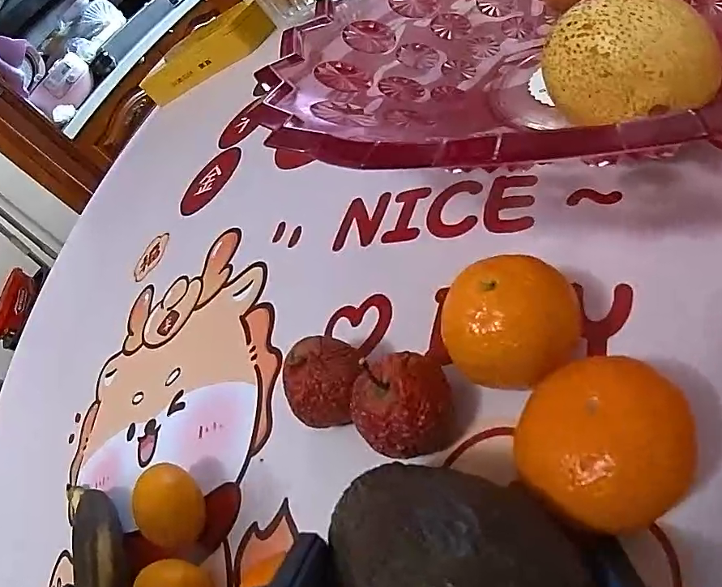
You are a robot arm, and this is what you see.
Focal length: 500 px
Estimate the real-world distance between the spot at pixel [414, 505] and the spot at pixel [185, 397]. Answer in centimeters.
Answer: Looks like 16.6 cm.
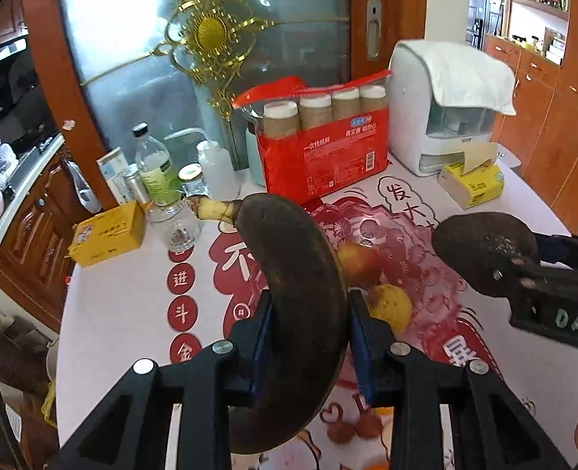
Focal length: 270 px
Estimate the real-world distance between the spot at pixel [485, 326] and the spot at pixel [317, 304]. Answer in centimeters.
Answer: Looks like 37.2 cm.
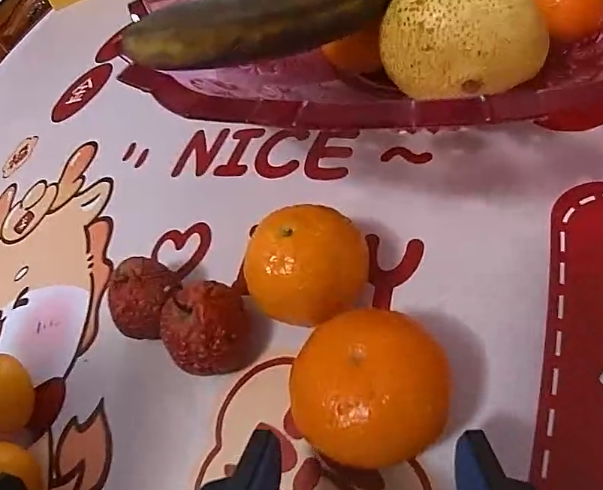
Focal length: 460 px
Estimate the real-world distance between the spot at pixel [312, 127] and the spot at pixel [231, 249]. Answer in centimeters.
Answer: Looks like 8.7 cm.
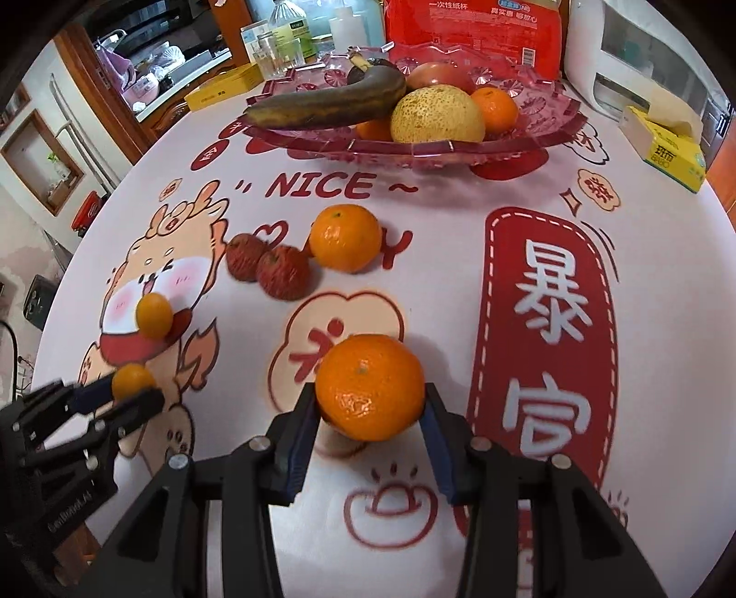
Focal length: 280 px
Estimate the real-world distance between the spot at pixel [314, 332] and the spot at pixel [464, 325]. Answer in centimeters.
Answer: Looks like 8.2 cm.
